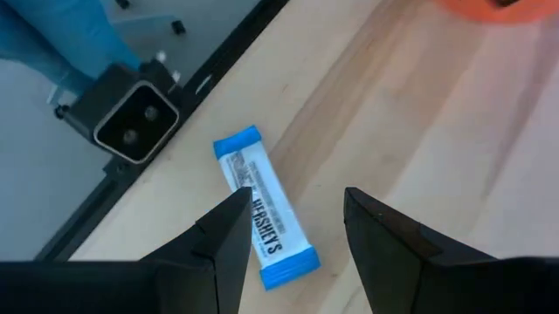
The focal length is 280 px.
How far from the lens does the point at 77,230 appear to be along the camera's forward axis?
0.18 metres

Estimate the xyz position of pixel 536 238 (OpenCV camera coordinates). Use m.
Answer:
(0.140, 0.045, 0.153)

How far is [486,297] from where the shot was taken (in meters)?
0.04

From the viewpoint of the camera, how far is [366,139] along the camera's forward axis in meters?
0.18

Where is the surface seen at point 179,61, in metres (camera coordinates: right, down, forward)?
(-0.076, -0.074, 0.221)

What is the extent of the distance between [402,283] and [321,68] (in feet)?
0.55

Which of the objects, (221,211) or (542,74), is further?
(542,74)

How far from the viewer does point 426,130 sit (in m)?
0.18

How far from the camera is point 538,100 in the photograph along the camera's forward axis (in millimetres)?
180

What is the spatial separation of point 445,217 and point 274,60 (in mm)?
153

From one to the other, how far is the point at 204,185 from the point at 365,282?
0.12 metres

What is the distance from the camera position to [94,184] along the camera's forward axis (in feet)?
0.63

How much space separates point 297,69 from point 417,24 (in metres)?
0.10

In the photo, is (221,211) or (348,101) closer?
(221,211)

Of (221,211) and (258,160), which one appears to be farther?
(258,160)

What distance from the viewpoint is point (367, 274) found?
86 mm

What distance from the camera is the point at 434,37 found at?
0.671ft

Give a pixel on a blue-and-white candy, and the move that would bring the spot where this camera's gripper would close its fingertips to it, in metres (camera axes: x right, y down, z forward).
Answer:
(264,214), offset (-0.018, 0.014, 0.052)
